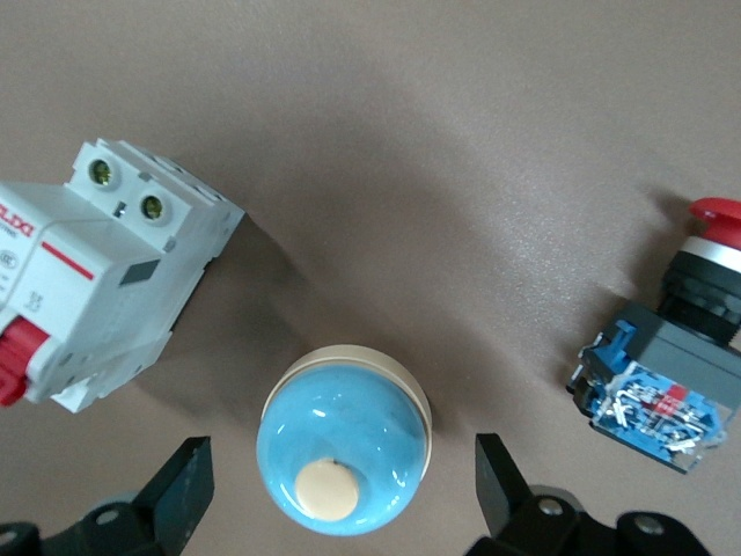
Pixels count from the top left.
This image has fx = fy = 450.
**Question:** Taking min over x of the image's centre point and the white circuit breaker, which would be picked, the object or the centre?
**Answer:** The object.

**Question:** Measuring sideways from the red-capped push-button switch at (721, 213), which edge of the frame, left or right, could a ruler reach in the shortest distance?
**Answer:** Right.

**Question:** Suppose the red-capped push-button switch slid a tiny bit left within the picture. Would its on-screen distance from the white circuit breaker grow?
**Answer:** No.

